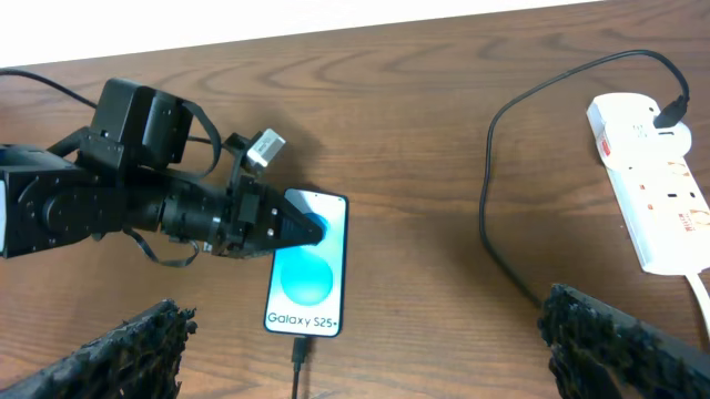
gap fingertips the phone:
28.7 cm.
